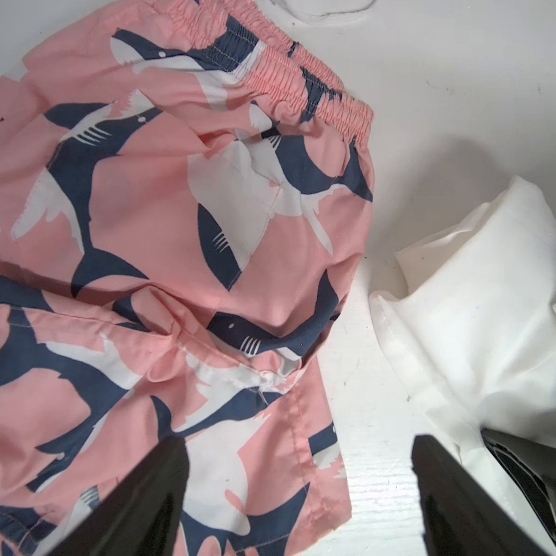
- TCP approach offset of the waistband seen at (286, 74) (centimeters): 16.1
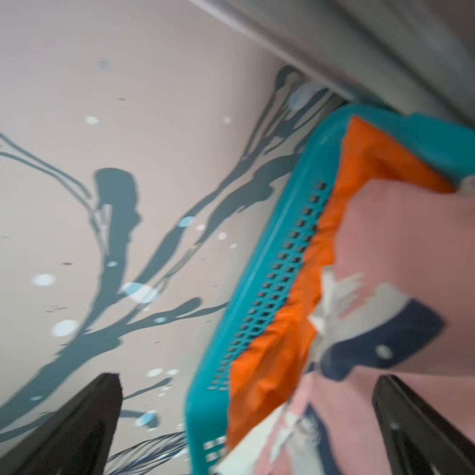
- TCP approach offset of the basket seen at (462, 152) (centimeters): 5.5
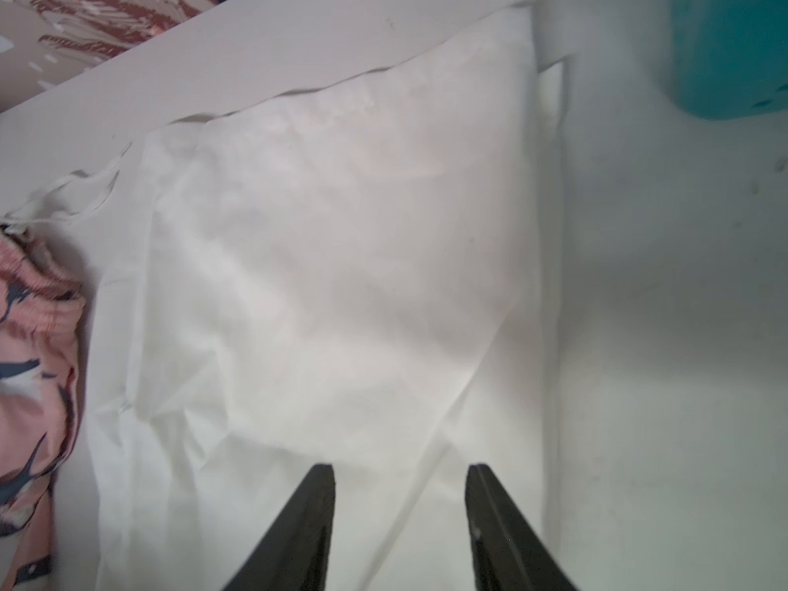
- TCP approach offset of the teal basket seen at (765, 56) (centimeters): 7.1
